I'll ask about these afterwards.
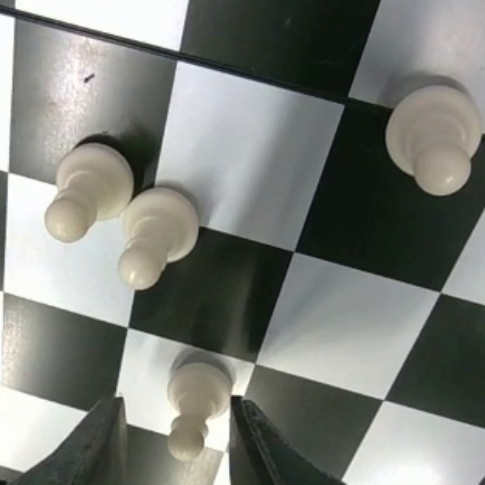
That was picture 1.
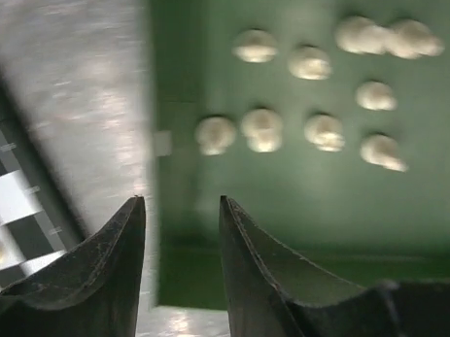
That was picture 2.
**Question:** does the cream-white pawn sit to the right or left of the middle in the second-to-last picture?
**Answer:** left

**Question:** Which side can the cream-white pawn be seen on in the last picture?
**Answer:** right

